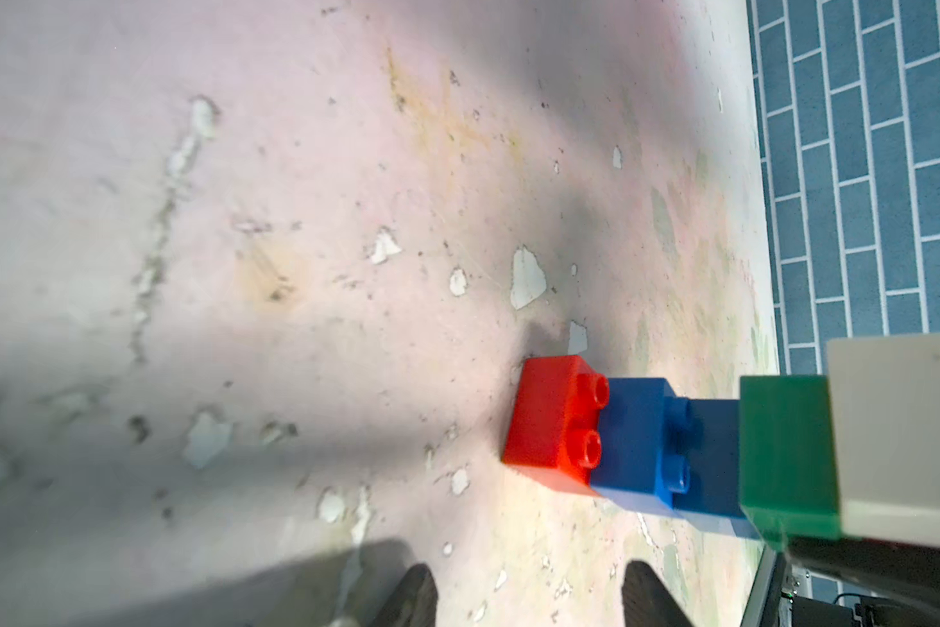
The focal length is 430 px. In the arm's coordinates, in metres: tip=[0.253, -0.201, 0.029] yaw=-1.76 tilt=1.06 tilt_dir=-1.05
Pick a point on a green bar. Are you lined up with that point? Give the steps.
Green bar: pixel (784, 452)
Spot straight below the gripper: (468, 550)
Offset right in the picture ~ 0.036 m
Offset up in the picture ~ 0.023 m
Picture right, in the arm's axes = (cos(yaw), sin(yaw)) = (cos(-1.76), sin(-1.76)) = (-0.188, -0.982)
Picture up, in the arm's axes = (-sin(yaw), cos(yaw)) = (0.982, -0.188)
Move = offset right * picture right + offset up * picture up = 0.036 * (-0.188, -0.982) + 0.023 * (0.982, -0.188) = (0.016, -0.040) m
Goal = tip + move = (0.253, -0.201) + (0.016, -0.040) = (0.269, -0.241) m
Length of the move = sqrt(0.016**2 + (-0.040)**2) = 0.043 m
Lined up (within 0.02 m)? 0.043 >= 0.02, so no
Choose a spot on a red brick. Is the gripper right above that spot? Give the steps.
Red brick: pixel (547, 424)
Spot straight below the gripper: (468, 550)
Offset right in the picture ~ 0.018 m
Offset up in the picture ~ 0.028 m
Picture right, in the arm's axes = (cos(yaw), sin(yaw)) = (cos(-1.76), sin(-1.76)) = (-0.188, -0.982)
Picture up, in the arm's axes = (-sin(yaw), cos(yaw)) = (0.982, -0.188)
Move = offset right * picture right + offset up * picture up = 0.018 * (-0.188, -0.982) + 0.028 * (0.982, -0.188) = (0.024, -0.023) m
Goal = tip + move = (0.253, -0.201) + (0.024, -0.023) = (0.277, -0.224) m
Length of the move = sqrt(0.024**2 + (-0.023)**2) = 0.033 m
Lined up (within 0.02 m)? 0.033 >= 0.02, so no
